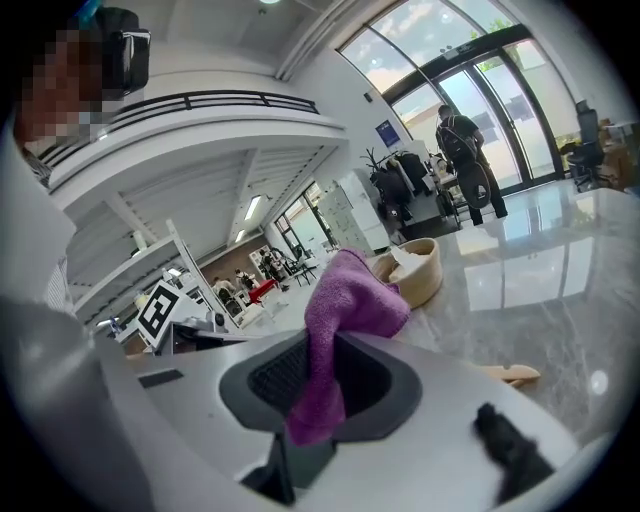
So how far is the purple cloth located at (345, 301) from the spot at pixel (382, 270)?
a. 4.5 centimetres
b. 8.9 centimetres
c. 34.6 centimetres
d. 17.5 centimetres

c.

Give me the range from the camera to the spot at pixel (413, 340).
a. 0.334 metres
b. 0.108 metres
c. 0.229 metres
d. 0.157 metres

c.

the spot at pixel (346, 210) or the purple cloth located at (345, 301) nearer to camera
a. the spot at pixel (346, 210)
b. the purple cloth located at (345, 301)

b.

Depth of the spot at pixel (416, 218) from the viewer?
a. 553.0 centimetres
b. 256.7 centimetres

b.

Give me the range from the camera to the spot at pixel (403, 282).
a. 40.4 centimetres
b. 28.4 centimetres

b.

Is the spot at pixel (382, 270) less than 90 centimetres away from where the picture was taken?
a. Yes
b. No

a.

